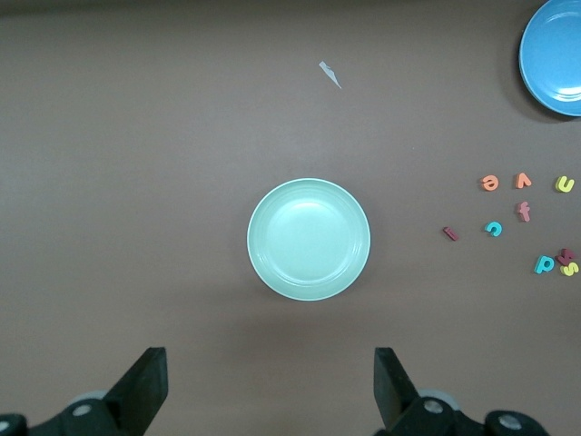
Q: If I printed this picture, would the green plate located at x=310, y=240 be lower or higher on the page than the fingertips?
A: higher
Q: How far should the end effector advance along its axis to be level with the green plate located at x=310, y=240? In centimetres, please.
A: 42.2 cm
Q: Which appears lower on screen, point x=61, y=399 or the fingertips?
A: point x=61, y=399
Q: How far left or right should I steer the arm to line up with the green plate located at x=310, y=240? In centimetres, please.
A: right: 3.7 cm
